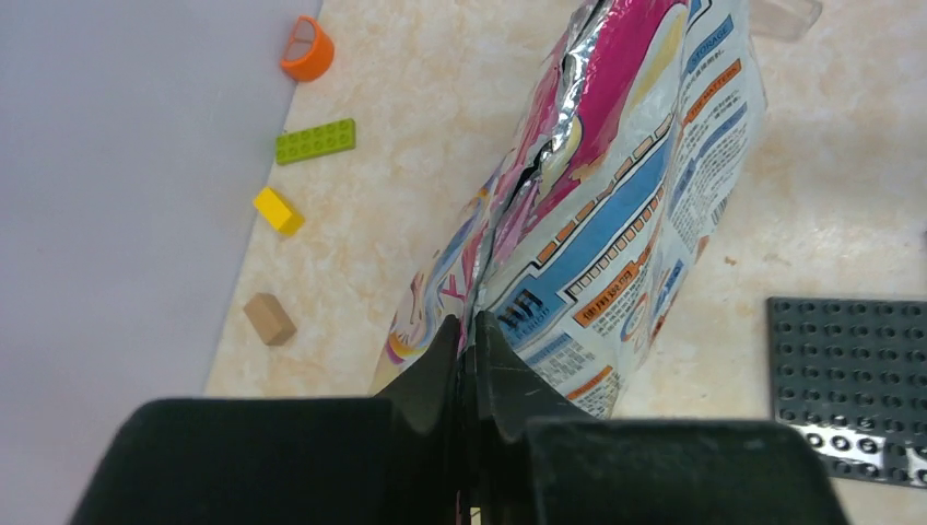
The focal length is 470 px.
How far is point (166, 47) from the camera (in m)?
0.41
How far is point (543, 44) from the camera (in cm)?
47.1
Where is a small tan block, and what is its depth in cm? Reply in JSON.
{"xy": [268, 317], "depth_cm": 47.1}
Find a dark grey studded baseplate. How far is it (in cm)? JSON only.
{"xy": [847, 345], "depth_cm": 34.2}
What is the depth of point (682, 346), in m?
0.38
